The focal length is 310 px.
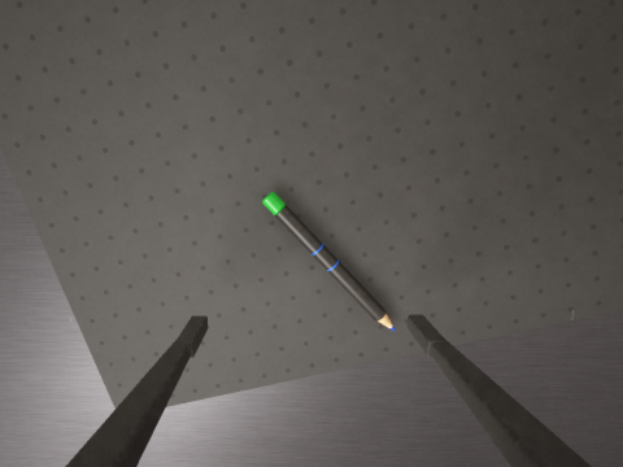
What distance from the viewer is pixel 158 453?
0.22 m

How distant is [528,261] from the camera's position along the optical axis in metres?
0.20

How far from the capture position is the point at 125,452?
0.08 m

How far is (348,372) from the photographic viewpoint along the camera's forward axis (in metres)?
0.21

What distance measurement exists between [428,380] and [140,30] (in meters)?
0.27

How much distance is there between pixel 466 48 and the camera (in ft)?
0.56

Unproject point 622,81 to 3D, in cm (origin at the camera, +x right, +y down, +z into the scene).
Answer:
(16.3, -8.1, 17.7)

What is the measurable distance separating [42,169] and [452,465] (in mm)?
331

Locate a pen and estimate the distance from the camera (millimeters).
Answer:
[326,258], 181 millimeters

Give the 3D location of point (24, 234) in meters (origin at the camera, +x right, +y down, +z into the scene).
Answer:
(-0.178, 0.000, 0.179)

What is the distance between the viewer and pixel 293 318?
198 millimetres

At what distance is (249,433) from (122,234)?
0.16 meters

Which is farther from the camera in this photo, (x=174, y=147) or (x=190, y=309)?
(x=190, y=309)

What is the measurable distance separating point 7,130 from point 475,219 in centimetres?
27.7

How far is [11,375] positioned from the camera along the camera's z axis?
0.20 m

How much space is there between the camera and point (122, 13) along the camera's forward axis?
158 mm
